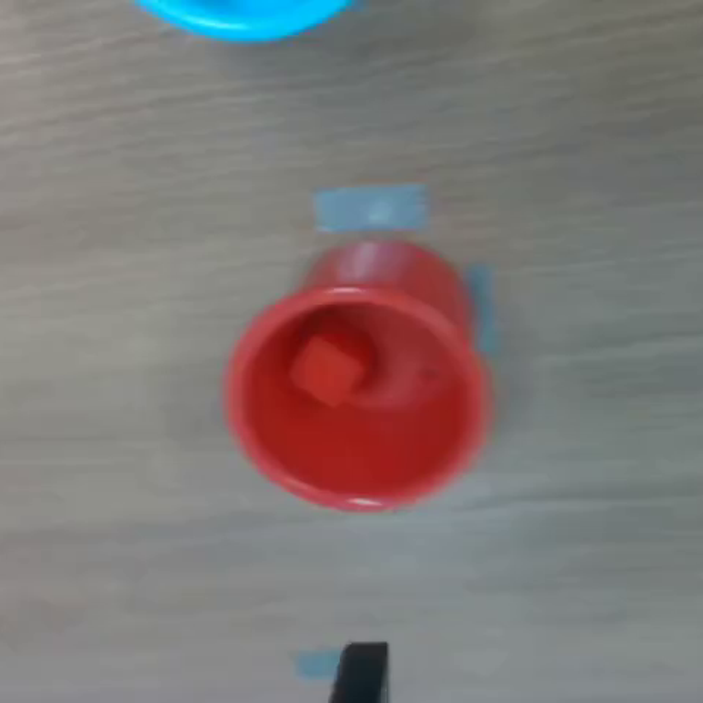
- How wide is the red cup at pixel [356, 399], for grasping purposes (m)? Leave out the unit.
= 0.093
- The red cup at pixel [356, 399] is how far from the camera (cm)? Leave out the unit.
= 39.1
